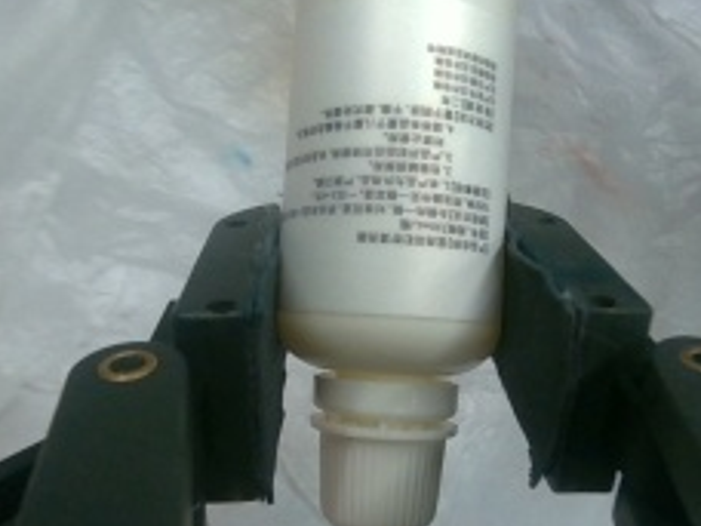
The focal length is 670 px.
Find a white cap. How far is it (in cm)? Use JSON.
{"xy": [385, 422], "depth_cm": 9.5}
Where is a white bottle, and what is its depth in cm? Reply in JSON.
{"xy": [401, 81], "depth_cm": 9.5}
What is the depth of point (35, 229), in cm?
21.9
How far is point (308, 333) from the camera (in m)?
0.10
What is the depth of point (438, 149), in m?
0.10
